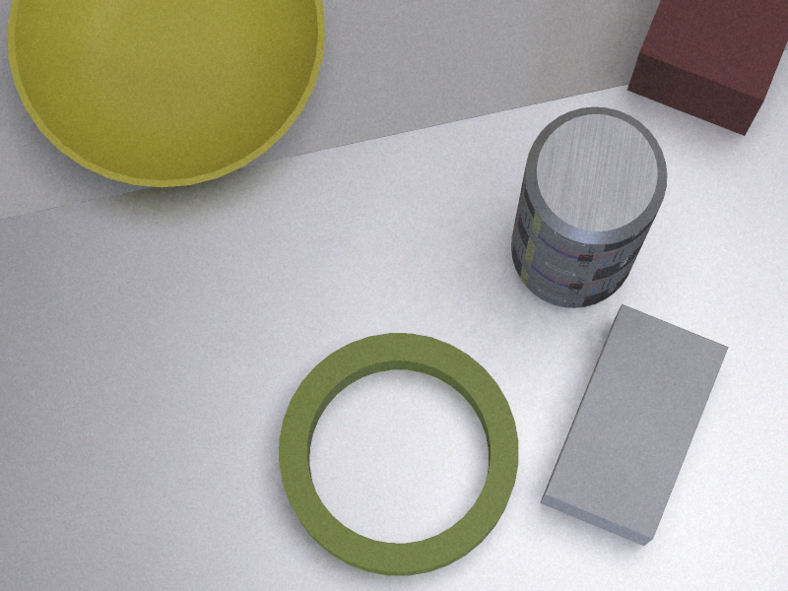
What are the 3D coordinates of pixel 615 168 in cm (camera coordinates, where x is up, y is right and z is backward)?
(4.7, 8.2, -81.6)

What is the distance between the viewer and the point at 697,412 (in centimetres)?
89.6

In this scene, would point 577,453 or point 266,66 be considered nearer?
point 577,453

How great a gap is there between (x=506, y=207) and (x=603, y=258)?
0.118 meters

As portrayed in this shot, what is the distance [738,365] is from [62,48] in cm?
32.2

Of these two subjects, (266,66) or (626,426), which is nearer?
(626,426)

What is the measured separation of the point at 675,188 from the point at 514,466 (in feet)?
0.476

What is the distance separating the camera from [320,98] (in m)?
0.961

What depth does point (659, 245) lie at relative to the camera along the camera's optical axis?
3.107 ft

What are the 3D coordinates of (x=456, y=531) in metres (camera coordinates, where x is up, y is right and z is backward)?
(-0.097, 0.026, -0.900)

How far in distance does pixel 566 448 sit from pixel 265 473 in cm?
13.1

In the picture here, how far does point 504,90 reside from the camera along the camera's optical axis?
0.960 meters

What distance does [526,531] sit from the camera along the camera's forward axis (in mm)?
924

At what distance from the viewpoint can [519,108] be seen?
37.78 inches

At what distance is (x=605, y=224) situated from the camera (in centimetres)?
81.2

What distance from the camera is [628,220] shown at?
31.97 inches

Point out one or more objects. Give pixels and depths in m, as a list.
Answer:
- block [634, 426]: 0.895 m
